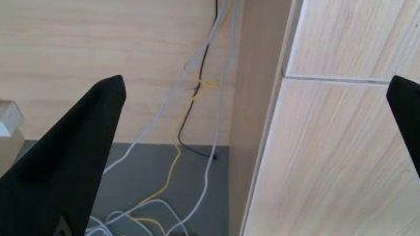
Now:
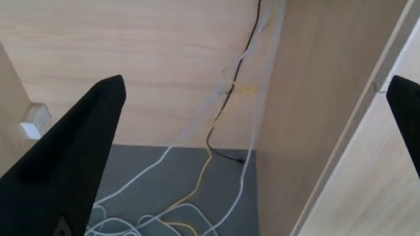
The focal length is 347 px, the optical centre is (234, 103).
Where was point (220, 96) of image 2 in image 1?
[187, 91]
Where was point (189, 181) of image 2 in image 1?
[160, 178]
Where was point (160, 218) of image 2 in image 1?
[129, 214]
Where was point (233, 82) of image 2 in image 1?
[199, 78]
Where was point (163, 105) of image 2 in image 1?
[132, 102]
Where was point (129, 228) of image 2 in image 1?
[97, 224]
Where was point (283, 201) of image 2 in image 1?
[238, 195]
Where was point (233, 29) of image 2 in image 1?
[194, 24]
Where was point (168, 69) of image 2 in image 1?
[133, 65]
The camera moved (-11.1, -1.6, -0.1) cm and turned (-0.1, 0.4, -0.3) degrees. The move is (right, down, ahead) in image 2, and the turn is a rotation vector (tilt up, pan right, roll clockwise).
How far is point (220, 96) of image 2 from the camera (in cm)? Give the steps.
In image 1: (187, 91)
Lens distortion: small
Without the rotation = (187, 91) rotated by (0.1, -0.4, 0.3) degrees = (185, 90)
Shift in x = 185 - 220 = -35 px
Pixels from centre = 185 - 234 = -49 px
Depth = (focal length * move right - pixels from centre * move ahead) / shift = (347 * (-11.1) - (-49) * (-0.1)) / (-35) = (-3851.7 - 4.9) / (-35) = -3856.6 / (-35) = 110.2 cm
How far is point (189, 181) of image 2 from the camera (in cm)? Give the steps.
In image 1: (160, 178)
Lens distortion: small
Without the rotation = (160, 178) rotated by (0.1, -0.4, 0.3) degrees = (157, 177)
Shift in x = 157 - 189 = -32 px
Pixels from centre = 157 - 234 = -77 px
Depth = (focal length * move right - pixels from centre * move ahead) / shift = (347 * (-11.1) - (-77) * (-0.1)) / (-32) = (-3851.7 - 7.7) / (-32) = -3859.4 / (-32) = 120.6 cm
